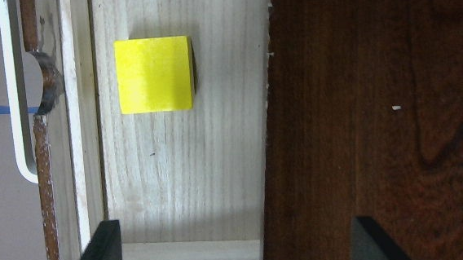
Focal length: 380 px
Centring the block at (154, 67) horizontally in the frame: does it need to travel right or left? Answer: right
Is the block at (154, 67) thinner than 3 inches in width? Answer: Yes
